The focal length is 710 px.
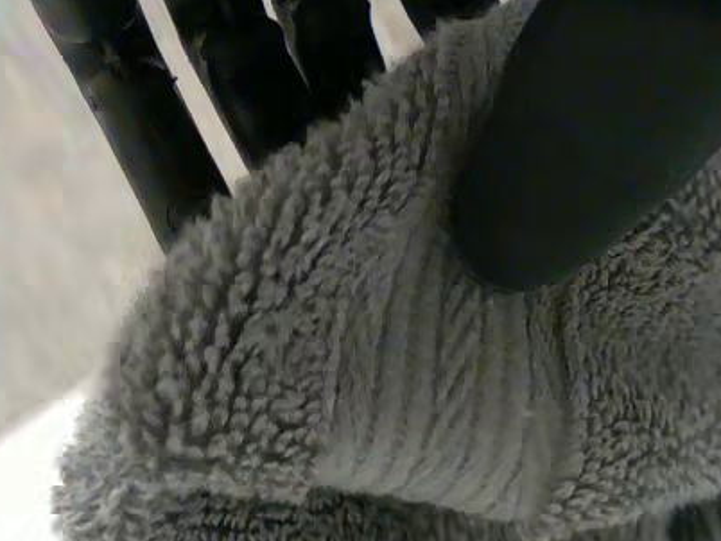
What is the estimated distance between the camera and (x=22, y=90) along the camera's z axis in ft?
1.783

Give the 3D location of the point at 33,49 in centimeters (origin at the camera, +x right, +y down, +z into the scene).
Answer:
(-24.4, -16.6, 54.0)

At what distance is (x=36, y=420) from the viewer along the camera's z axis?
1.937 feet

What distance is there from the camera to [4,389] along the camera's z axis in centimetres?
58.8

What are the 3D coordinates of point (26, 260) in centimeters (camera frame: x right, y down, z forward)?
(-26.3, -0.8, 57.1)

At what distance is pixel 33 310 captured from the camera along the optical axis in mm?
581

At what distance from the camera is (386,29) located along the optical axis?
0.615 metres

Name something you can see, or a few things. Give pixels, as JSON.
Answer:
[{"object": "towel", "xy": [425, 420]}]

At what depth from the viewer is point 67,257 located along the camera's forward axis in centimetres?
57.9

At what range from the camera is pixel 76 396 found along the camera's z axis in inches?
23.14

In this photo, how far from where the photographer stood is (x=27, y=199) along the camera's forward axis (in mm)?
561
